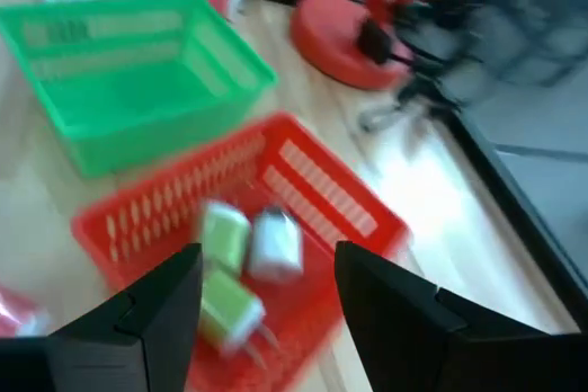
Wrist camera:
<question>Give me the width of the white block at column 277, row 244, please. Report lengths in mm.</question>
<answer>roughly 33 mm</answer>
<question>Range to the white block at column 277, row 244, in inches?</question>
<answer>About 8.3 in.</answer>
